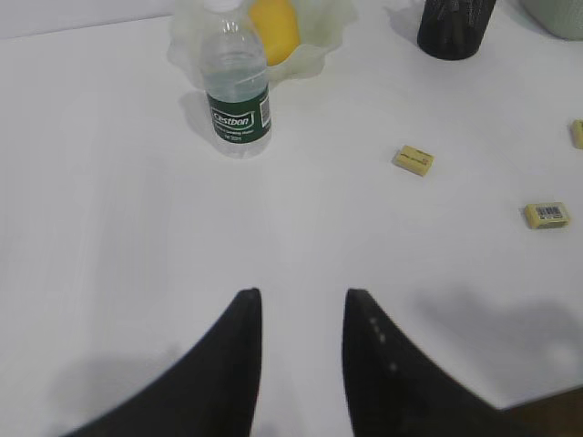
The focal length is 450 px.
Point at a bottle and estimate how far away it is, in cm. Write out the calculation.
Pixel: (233, 63)
Opposite edges: (204, 81), (266, 75)
Span in the image = √((266 − 204)² + (81 − 75)²) = 62 px
Actual span ≈ 5.6 cm
Distance from the camera = focal length × actual span / span in the image = 450 × 5.6 / 62 = 40.6 cm
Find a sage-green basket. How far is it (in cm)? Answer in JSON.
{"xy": [559, 15], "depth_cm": 55.5}
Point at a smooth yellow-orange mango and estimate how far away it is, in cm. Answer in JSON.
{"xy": [274, 18], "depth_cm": 52.0}
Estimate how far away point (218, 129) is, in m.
0.444
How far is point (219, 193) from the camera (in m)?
0.440
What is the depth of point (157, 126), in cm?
49.9
